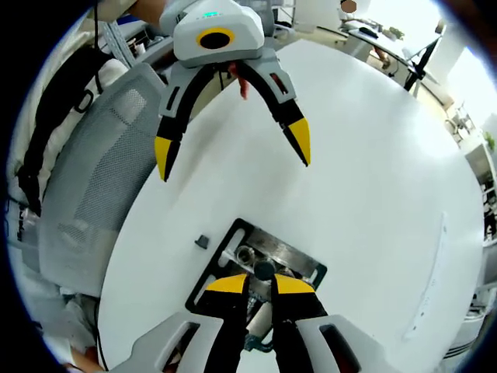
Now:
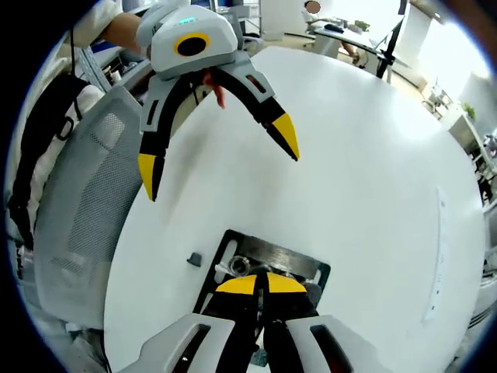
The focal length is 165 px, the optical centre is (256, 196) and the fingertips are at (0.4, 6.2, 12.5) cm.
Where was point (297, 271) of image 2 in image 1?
[296, 268]
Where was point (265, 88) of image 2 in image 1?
[288, 89]
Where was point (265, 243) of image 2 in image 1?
[272, 237]
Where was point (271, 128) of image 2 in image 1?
[287, 130]
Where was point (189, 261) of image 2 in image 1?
[197, 243]
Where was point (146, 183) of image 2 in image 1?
[160, 165]
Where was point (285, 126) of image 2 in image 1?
[301, 131]
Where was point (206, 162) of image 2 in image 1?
[221, 149]
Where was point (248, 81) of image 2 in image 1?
[272, 79]
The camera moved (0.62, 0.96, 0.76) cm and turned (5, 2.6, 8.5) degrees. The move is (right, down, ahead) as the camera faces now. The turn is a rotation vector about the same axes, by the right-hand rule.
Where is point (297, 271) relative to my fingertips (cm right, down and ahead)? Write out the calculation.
Same point in image 1: (296, 268)
Lens distortion: small
With the camera's turn undone = (296, 268) rotated by (-5, -2.6, -8.5) degrees = (301, 278)
Disparity in y = 278 - 271 = 7 px, too small to triangulate
Depth by eye ≈ 14.0 cm
Right of the camera ≈ 3.8 cm
Down from the camera ≈ 7.0 cm
From the fingertips = (right, down, depth) - fingertips = (3.8, 7.0, 14.0) - (0.4, 6.2, 12.5) = (3.4, 0.8, 1.5) cm
Is that point where the fingertips would close? maybe
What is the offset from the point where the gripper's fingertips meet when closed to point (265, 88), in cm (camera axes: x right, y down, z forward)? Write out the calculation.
Same point in image 1: (288, 89)
Lens distortion: too large to triangulate
Depth by eye ≈ 13.9 cm
Right of the camera ≈ 1.0 cm
Down from the camera ≈ -10.9 cm
From the fingertips = (right, down, depth) - fingertips = (1.0, -10.9, 13.9) - (0.4, 6.2, 12.5) = (0.6, -17.1, 1.4) cm
Is that point where the fingertips would close? no
